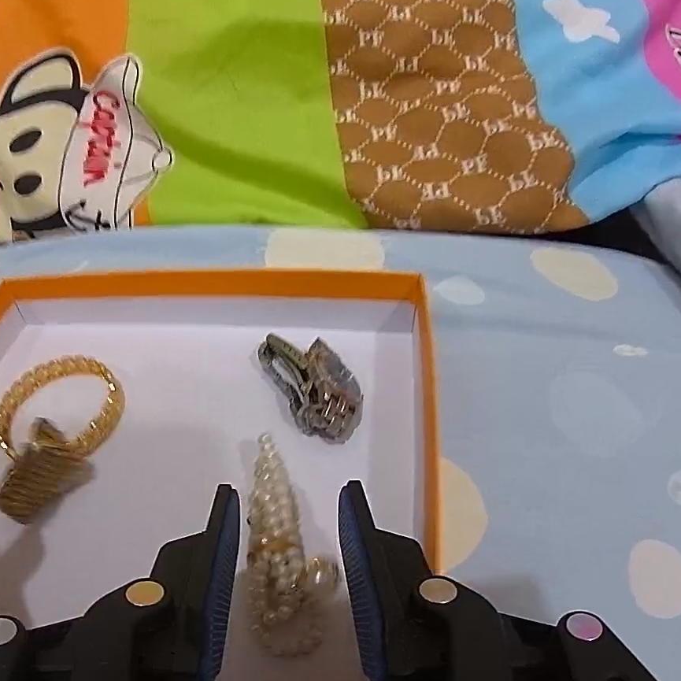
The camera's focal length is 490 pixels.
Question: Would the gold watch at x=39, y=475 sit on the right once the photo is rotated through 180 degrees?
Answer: Yes

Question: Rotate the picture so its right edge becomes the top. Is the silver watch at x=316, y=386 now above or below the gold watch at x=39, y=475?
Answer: Above

